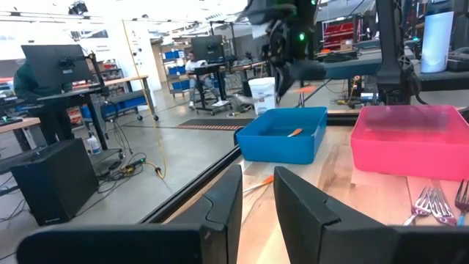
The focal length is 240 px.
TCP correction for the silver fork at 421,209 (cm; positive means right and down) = [25.3, 16.0]
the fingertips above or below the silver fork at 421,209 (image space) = above
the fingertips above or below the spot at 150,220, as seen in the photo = above
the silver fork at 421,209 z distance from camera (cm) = 33.6
